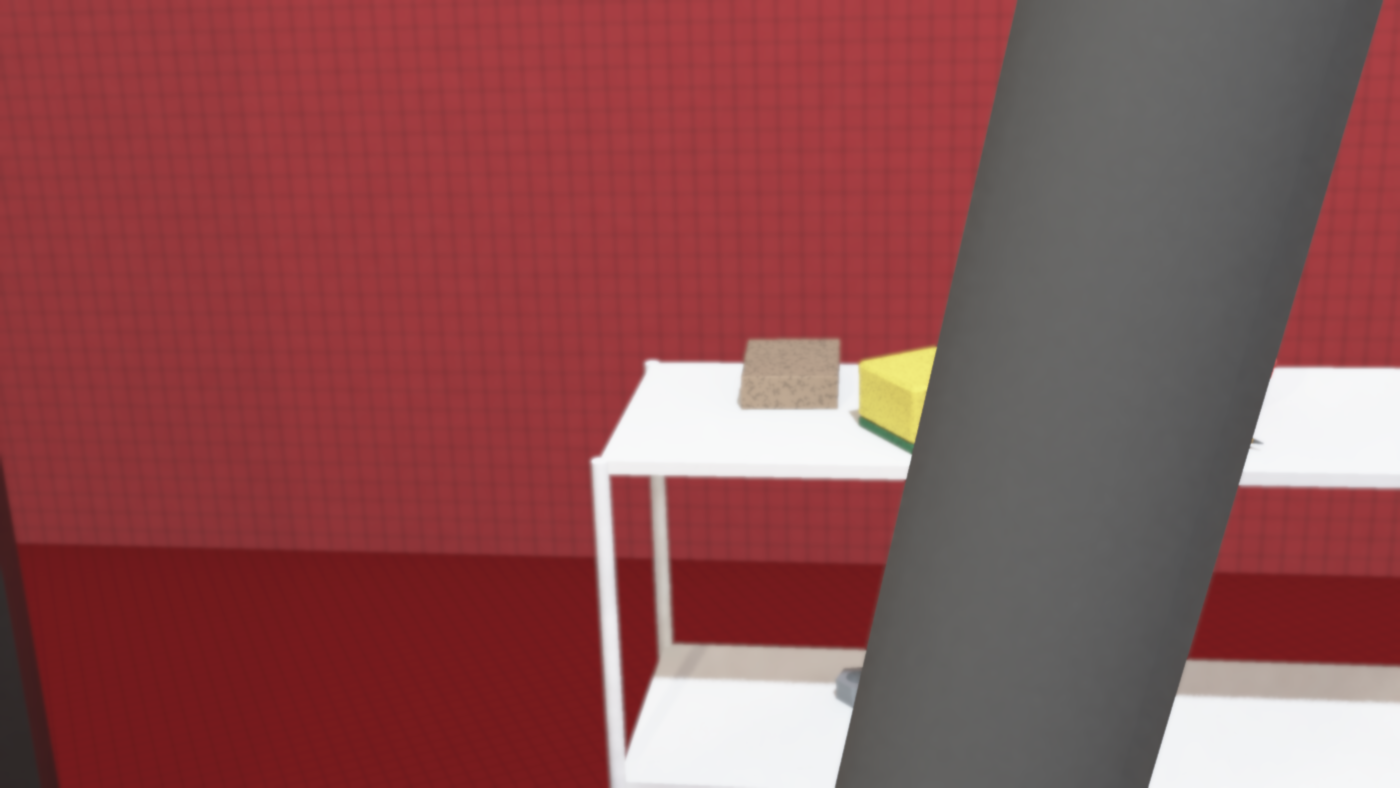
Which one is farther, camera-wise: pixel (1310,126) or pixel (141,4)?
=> It would be pixel (141,4).
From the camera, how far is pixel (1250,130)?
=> Somewhere near 0.209 meters.
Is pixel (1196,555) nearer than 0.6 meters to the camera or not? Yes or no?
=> yes
